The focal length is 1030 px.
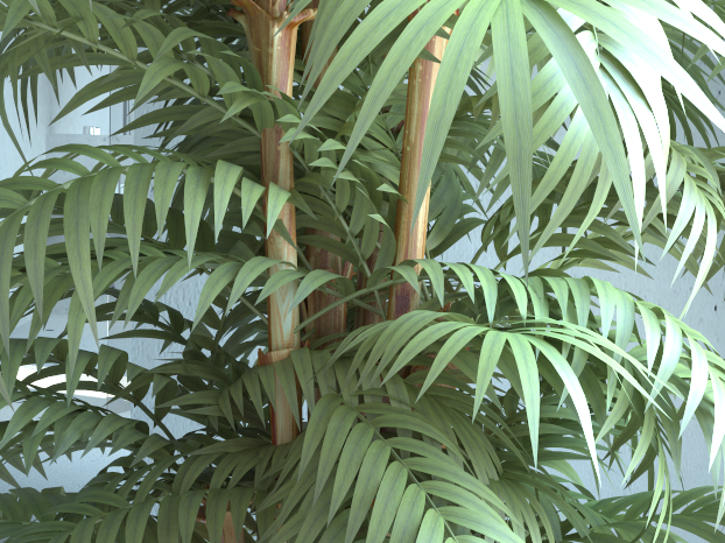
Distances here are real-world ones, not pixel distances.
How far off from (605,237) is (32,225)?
445mm

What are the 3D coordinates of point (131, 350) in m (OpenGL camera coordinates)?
(-0.42, -0.14, -1.90)

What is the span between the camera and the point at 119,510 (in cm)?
71

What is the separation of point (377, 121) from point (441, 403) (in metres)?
0.24

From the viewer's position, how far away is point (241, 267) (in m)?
0.73

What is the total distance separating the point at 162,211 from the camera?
62 cm

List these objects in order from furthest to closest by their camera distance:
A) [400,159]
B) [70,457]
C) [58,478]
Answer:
[58,478] → [70,457] → [400,159]

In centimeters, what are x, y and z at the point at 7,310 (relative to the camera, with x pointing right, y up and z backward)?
(-20, -2, -58)

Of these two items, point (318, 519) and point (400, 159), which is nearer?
point (318, 519)

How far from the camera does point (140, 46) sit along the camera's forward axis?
0.73 meters

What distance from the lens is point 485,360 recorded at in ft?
1.73

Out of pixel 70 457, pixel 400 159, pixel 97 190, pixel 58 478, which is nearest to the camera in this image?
pixel 97 190

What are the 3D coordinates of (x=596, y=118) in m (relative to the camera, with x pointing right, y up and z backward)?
(0.07, 0.05, -0.31)

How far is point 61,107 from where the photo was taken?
1850 millimetres

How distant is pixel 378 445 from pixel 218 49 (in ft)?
0.93

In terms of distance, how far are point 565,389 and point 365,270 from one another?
19cm

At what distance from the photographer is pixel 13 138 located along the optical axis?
71 centimetres

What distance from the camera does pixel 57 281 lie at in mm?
696

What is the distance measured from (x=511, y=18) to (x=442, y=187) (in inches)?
20.3

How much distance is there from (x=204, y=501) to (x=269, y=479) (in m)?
0.18

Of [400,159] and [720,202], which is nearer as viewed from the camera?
[720,202]

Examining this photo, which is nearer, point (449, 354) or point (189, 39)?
point (449, 354)

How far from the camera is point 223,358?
2.86 ft
